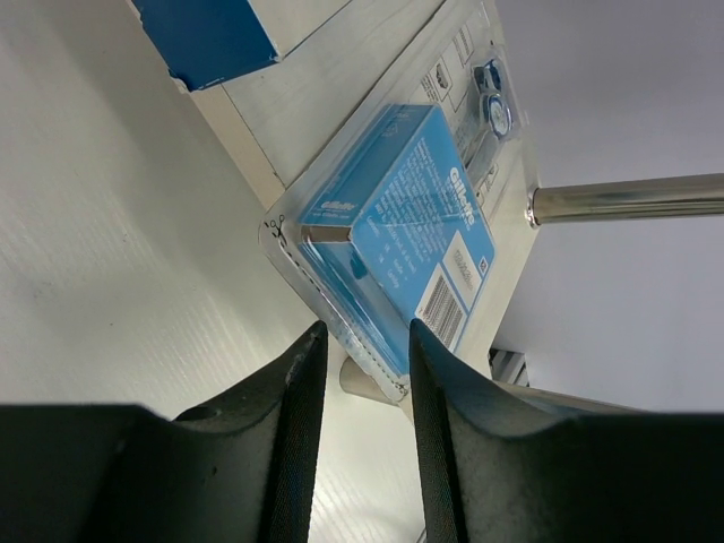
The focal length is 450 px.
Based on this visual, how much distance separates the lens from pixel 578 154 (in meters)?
0.35

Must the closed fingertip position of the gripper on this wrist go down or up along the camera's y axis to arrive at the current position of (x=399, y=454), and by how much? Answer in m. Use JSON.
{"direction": "down", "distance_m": 0.110}

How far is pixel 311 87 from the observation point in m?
0.14

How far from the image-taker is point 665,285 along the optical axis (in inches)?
14.48

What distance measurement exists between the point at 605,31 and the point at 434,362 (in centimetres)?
31.2

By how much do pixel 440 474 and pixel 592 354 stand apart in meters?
0.42

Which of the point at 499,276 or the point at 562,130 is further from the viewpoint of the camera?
the point at 562,130

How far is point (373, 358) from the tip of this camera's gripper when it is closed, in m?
0.02

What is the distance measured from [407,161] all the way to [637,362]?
384 mm

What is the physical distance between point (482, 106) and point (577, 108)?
0.480 ft

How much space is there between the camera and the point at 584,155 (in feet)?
1.15

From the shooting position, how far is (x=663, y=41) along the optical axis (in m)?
0.29

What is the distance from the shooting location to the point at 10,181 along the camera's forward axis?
134 mm

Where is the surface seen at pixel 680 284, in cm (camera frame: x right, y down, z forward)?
(25.6, 0.9, 36.0)

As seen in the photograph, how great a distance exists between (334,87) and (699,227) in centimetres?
31.9

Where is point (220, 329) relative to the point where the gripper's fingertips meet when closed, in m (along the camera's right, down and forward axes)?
(-0.063, 0.006, 0.045)

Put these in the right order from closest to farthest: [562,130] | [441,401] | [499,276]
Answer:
[441,401] → [499,276] → [562,130]

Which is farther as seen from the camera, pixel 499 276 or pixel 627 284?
pixel 627 284

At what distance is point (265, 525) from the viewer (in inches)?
2.75

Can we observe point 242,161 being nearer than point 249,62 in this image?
No

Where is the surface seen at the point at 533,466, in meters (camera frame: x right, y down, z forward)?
(0.016, 0.019, 0.043)

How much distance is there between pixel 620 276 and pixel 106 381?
389 millimetres

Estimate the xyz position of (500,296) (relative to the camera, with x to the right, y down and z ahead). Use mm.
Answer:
(80, 14, 270)

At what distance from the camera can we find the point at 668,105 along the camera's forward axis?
0.31 m

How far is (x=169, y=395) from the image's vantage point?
0.18m

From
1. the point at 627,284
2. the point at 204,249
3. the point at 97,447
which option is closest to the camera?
the point at 97,447

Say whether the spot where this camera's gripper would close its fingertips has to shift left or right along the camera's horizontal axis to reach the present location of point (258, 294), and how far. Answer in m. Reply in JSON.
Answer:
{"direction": "left", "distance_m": 0.050}
